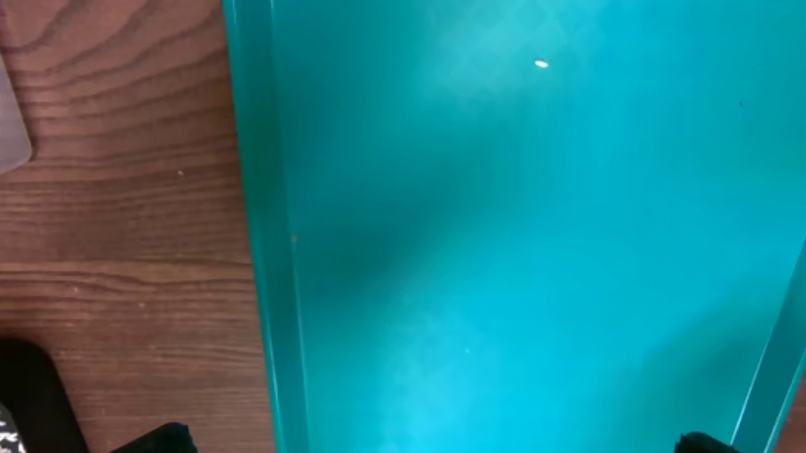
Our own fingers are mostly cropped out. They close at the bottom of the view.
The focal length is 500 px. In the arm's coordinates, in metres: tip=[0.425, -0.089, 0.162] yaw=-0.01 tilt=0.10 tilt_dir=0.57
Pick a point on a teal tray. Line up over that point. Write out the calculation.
Teal tray: pixel (563, 174)
Going straight down, the gripper lands at: (407, 211)
Offset right in the image: about 0.076 m
Offset up in the image: about 0.018 m
Image right, in the arm's axes = (cos(yaw), sin(yaw)) = (cos(-0.01), sin(-0.01)) = (1.000, -0.010)
Image up, in the arm's axes = (-sin(yaw), cos(yaw)) = (0.010, 1.000)
Move = offset right * image right + offset up * image up = 0.076 * (1.000, -0.010) + 0.018 * (0.010, 1.000) = (0.076, 0.017) m
New position = tip + move = (0.425, -0.089) + (0.076, 0.017) = (0.501, -0.072) m
Distance to move = sqrt(0.076^2 + 0.017^2) = 0.078 m
Lined up already (within 0.02 m)? 0.078 >= 0.02, so no
